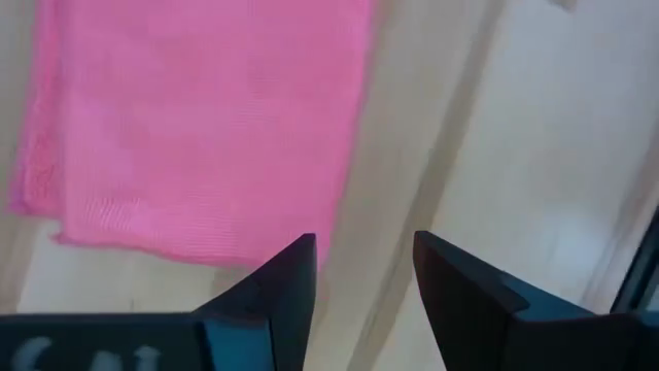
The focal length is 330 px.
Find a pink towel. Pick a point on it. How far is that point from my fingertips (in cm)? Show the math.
Where the fingertips would meet: at (363, 247), depth ≈ 11.0 cm
Pink towel: at (183, 155), depth ≈ 16.8 cm
Forward = object depth − fingertip depth = 16.8 − 11.0 = 5.8 cm
Right of the fingertips ≈ -8.5 cm
Down from the fingertips ≈ -3.6 cm
Total distance = √(forward² + right² + down²) = √(5.8² + (-8.5)² + (-3.6)²) = 10.9 cm
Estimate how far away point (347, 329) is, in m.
0.189
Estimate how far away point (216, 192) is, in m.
0.172
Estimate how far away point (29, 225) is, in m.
0.166
